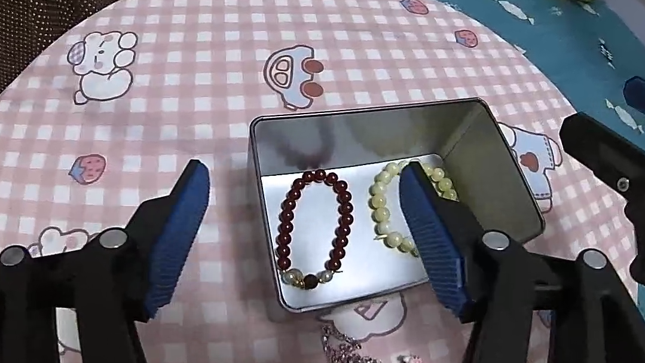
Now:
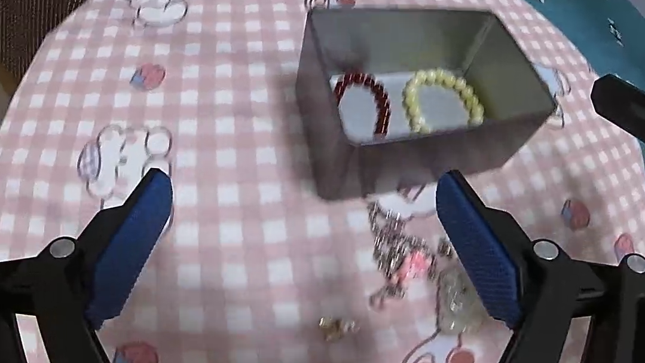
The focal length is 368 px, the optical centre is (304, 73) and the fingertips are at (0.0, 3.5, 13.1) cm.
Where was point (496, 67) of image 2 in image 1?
[477, 152]
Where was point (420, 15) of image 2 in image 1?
[392, 110]
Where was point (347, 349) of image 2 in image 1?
out of view
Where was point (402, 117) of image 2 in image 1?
[367, 221]
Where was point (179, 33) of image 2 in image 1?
[122, 113]
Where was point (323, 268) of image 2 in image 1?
out of view
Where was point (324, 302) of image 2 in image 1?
out of view
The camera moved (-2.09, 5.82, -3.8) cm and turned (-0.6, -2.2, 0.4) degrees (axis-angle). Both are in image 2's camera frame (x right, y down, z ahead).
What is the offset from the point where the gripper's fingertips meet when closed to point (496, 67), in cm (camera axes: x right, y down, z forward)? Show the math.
Same point in image 1: (477, 152)
Lens distortion: too large to triangulate
Depth ≈ 24.3 cm
Right of the camera ≈ 14.1 cm
Down from the camera ≈ -0.4 cm
From the fingertips = (right, down, depth) - fingertips = (14.1, -0.4, 24.3) - (0.0, 3.5, 13.1) = (14.1, -3.9, 11.2) cm
Would closing now pinch that exact spot? no
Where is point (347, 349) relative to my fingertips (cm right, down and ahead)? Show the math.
Same point in image 1: out of view, so can't triangulate
Depth ≈ 14.6 cm
Right of the camera ≈ 2.2 cm
Down from the camera ≈ 14.0 cm
From the fingertips = (right, down, depth) - fingertips = (2.2, 14.0, 14.6) - (0.0, 3.5, 13.1) = (2.2, 10.5, 1.5) cm
Would closing now pinch that exact spot? no
